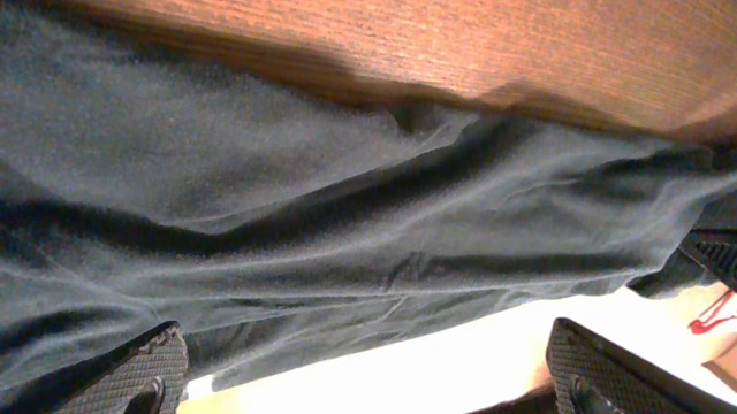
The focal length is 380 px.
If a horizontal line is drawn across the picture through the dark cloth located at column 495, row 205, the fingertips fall below it.
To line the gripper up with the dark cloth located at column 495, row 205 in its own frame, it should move 8.0 cm to the right and 3.1 cm down.
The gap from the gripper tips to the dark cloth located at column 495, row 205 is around 16.7 cm.
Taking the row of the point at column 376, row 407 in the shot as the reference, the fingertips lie above it.
